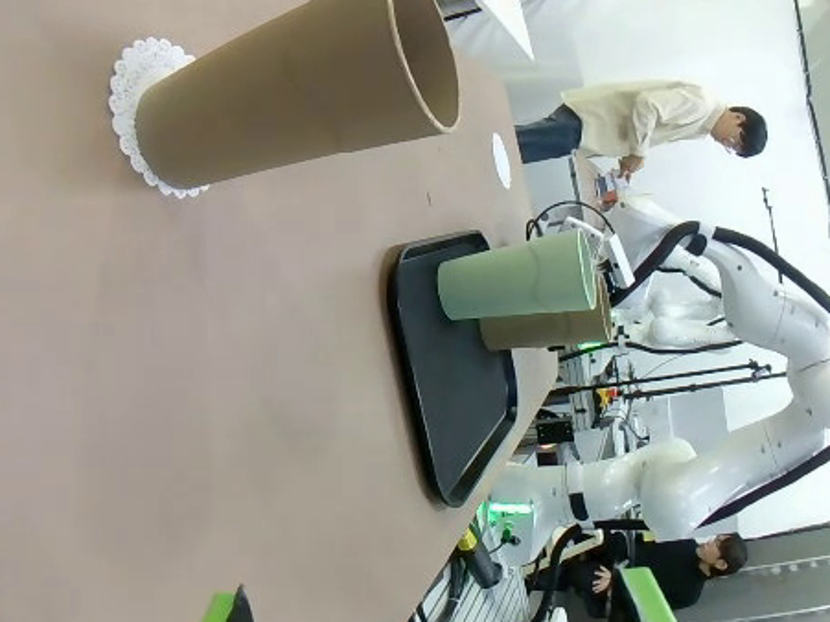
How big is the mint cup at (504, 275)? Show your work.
Real span ≈ 16.1 cm
Opposite edges: (439, 281), (591, 269)
Span in pixels = √((591 − 439)² + (281 − 269)²) = 152 px
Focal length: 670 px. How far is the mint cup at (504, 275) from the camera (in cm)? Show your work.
Distance = focal length × real span / span in pixels = 670 × 16.1 / 152 = 71.0 cm
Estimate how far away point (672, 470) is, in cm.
107.7
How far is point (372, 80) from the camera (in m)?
0.264
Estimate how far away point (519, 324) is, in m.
0.818
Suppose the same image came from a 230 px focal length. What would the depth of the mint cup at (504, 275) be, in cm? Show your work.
Distance = focal length × real span / span in pixels = 230 × 16.1 / 152 = 24.4 cm
